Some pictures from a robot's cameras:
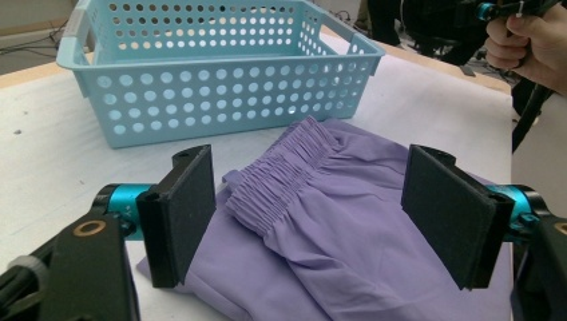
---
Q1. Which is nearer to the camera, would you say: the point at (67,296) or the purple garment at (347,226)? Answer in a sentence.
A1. The point at (67,296) is nearer.

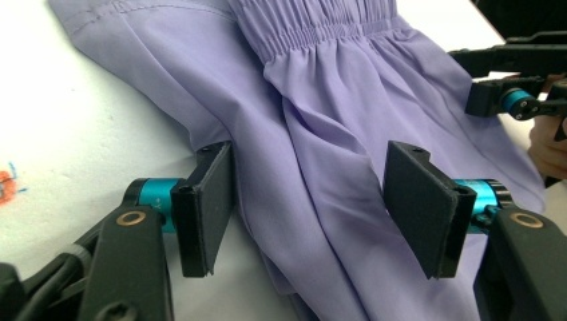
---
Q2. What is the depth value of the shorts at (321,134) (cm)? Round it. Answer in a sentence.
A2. Its depth is about 11 centimeters.

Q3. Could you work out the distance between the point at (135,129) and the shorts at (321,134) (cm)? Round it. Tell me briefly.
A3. About 7 centimeters apart.

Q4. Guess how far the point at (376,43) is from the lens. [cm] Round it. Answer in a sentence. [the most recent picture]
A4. The point at (376,43) sits about 17 centimeters away.

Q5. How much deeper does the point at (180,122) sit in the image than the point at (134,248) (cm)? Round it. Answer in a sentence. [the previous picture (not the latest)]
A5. The point at (180,122) sits 7 centimeters further back.

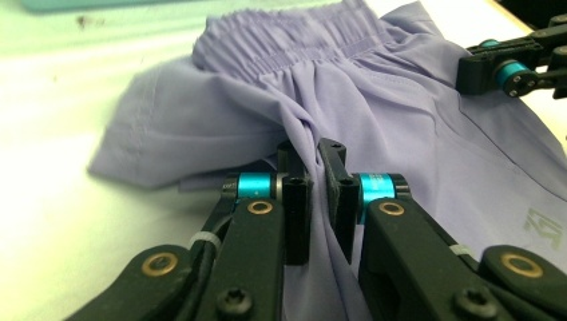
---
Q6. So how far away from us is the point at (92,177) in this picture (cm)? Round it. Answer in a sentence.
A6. It's about 11 centimeters away.

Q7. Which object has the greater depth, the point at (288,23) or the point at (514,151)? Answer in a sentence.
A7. It's the point at (514,151).

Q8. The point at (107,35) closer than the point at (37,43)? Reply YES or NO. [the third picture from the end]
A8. YES

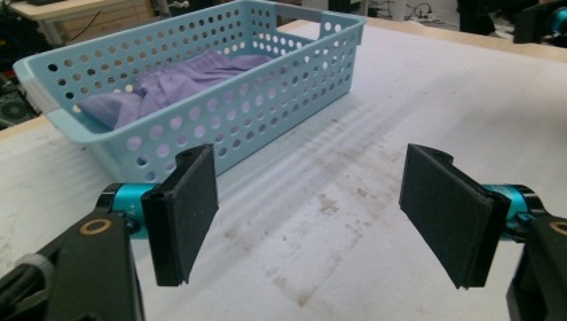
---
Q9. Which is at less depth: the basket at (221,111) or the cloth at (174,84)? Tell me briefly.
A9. Going with the basket.

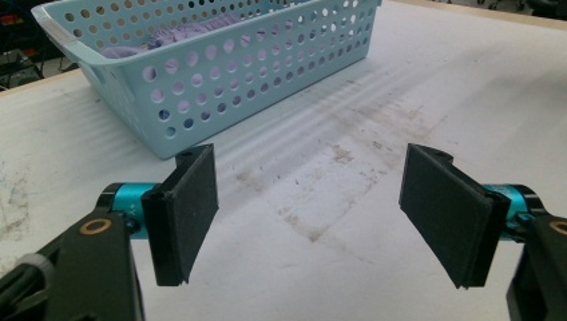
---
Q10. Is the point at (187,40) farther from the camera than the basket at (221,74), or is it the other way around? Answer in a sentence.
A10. I'd go with the basket at (221,74).

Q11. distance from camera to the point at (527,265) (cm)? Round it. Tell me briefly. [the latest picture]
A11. Close to 7 centimeters.

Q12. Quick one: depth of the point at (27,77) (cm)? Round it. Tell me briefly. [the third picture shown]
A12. Roughly 13 centimeters.

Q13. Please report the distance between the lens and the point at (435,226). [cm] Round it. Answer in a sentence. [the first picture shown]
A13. The point at (435,226) sits about 9 centimeters away.

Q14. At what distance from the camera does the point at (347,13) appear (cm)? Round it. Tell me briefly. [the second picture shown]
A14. Around 15 centimeters.

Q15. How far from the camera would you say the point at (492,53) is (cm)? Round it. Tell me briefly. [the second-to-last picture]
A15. Close to 43 centimeters.

